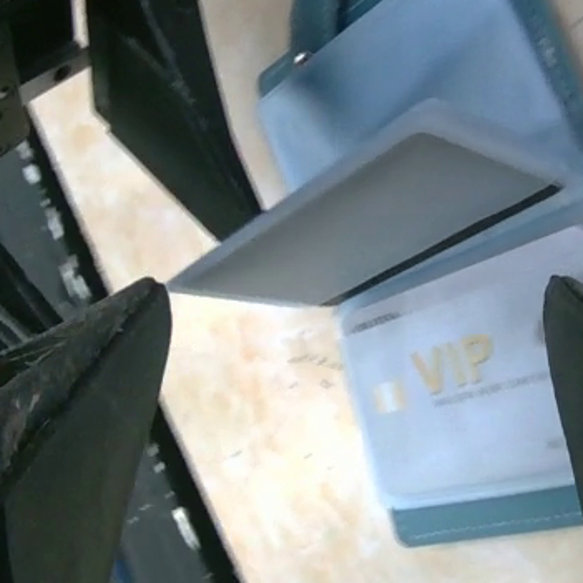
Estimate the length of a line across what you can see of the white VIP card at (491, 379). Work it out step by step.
True size ≈ 5.7 cm
Endpoints: (461, 270), (523, 490)
Apparent size = √((523 − 461)² + (490 − 270)²) = 229 px
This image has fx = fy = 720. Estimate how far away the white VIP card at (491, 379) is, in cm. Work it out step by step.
Distance from the camera = focal length × true size ÷ apparent size = 720 × 5.7 ÷ 229 = 17.9 cm
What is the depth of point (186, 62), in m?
0.17
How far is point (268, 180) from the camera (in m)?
0.25
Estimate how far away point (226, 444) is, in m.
0.28
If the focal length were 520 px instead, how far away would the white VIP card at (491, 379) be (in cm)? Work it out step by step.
Distance from the camera = focal length × true size ÷ apparent size = 520 × 5.7 ÷ 229 = 12.9 cm
